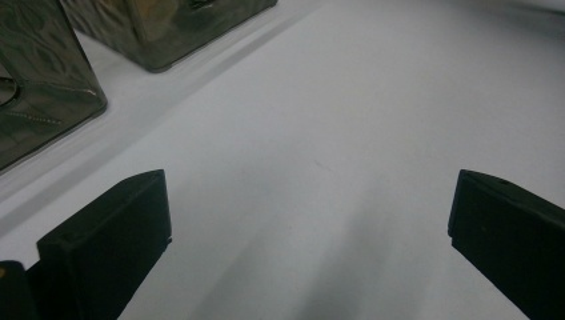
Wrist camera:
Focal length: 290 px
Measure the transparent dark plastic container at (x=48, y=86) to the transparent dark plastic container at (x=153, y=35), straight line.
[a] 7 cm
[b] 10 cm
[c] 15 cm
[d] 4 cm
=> a
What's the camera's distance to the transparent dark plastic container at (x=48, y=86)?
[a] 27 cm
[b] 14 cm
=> b
